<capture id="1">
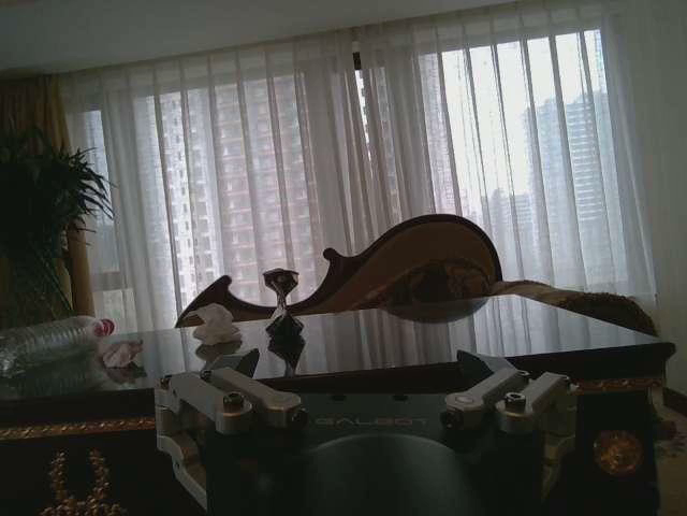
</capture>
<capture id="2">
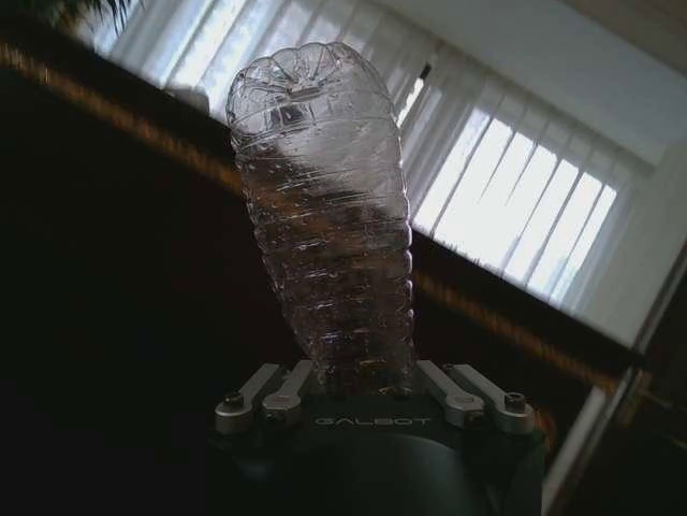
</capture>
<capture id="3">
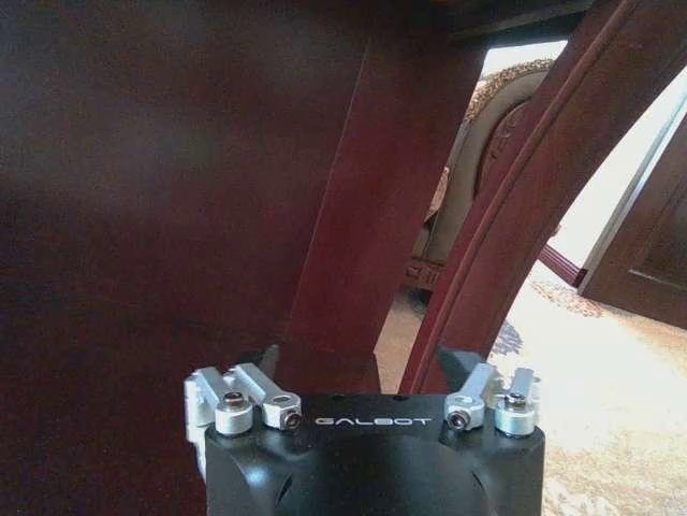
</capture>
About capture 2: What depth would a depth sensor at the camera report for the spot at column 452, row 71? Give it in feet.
6.9 feet.
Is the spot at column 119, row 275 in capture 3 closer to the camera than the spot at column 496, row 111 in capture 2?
Yes.
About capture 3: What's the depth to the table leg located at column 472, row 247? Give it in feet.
1.3 feet.
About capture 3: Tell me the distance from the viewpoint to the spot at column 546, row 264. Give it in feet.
6.9 feet.
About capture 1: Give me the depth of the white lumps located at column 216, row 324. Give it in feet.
2.1 feet.
